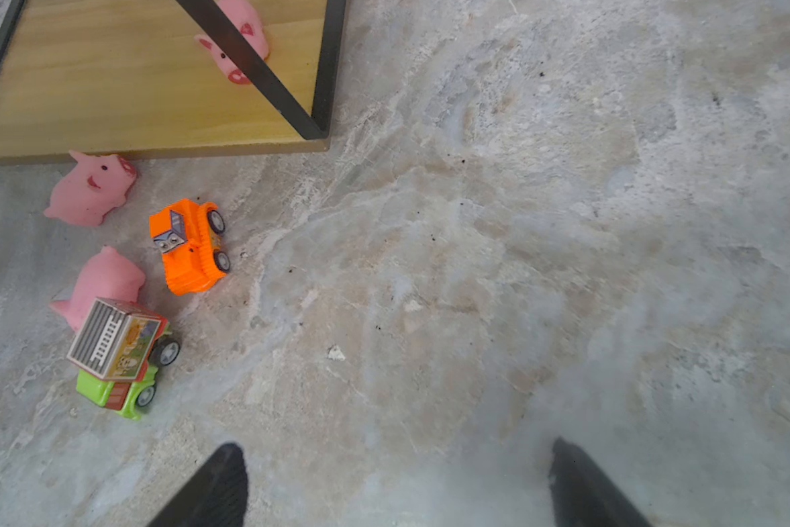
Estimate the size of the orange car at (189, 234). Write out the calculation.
Real span ≈ 4.6 cm
Opposite edges: (178, 201), (207, 289)
Span in the image = sqrt((207 - 178)^2 + (289 - 201)^2) = 93 px
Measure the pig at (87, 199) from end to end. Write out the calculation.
Real span ≈ 4.3 cm
Opposite edges: (76, 225), (107, 156)
Span in the image = sqrt((107 - 76)^2 + (225 - 156)^2) = 76 px
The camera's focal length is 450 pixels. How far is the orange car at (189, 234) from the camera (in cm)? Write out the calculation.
Distance from the camera = focal length * real span / span in the image = 450 * 4.6 / 93 = 22.3 cm
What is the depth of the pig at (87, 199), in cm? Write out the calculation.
Distance from the camera = focal length * real span / span in the image = 450 * 4.3 / 76 = 25.5 cm
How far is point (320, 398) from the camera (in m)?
0.211
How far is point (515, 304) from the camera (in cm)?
20.1
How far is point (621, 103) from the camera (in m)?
0.217
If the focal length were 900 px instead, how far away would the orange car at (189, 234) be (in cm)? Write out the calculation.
Distance from the camera = focal length * real span / span in the image = 900 * 4.6 / 93 = 44.5 cm
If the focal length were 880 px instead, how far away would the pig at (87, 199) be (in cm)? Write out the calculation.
Distance from the camera = focal length * real span / span in the image = 880 * 4.3 / 76 = 49.8 cm
